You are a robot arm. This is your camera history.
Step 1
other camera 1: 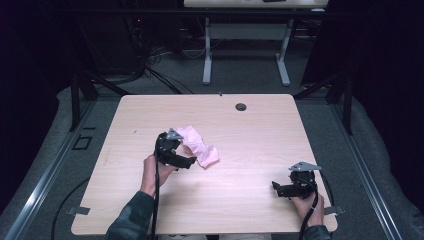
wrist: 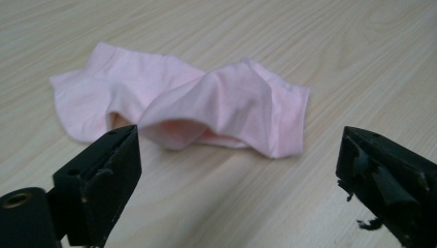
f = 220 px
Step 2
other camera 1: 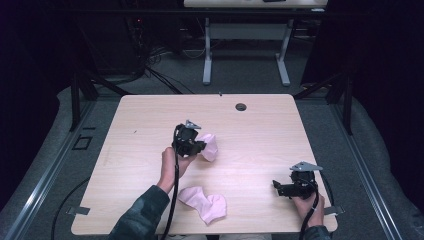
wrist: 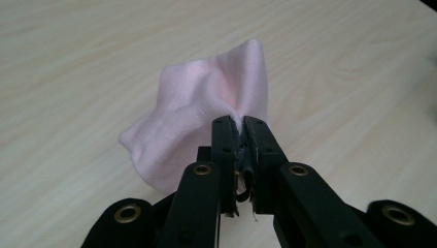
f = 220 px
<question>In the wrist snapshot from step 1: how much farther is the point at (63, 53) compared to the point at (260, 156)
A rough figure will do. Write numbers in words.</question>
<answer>Four centimetres</answer>
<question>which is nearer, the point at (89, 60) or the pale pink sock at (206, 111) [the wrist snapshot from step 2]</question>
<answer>The pale pink sock at (206, 111)</answer>
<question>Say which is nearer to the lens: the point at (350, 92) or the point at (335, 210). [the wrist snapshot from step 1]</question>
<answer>The point at (335, 210)</answer>
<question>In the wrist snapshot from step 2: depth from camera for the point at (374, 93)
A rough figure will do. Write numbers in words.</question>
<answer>Twenty-five centimetres</answer>
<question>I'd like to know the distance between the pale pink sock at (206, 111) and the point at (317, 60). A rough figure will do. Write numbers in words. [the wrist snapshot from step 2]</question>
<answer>Twenty-one centimetres</answer>
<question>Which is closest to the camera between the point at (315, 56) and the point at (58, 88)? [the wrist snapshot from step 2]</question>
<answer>The point at (58, 88)</answer>
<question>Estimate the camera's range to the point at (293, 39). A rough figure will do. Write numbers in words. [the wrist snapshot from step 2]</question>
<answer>Twenty-seven centimetres</answer>
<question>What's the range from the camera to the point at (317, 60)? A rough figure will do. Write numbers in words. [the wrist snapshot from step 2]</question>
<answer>Twenty-six centimetres</answer>
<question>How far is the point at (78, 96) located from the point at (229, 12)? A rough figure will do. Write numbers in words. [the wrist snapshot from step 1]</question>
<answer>Eighteen centimetres</answer>
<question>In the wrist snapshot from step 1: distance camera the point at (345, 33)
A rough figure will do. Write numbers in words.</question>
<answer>Twenty-five centimetres</answer>
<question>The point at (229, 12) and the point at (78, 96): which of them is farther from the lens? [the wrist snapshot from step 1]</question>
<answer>The point at (229, 12)</answer>
